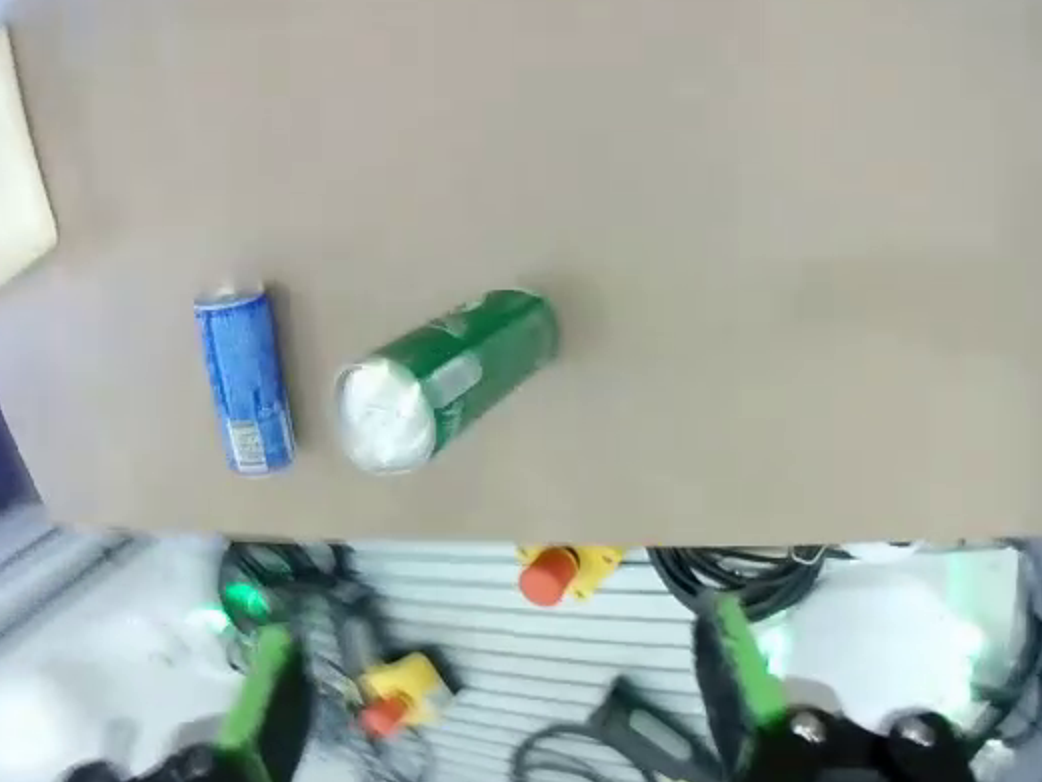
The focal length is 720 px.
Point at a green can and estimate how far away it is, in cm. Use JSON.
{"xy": [423, 387], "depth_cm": 28.2}
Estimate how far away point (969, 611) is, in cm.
46.0
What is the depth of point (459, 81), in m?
0.354
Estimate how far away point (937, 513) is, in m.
0.328
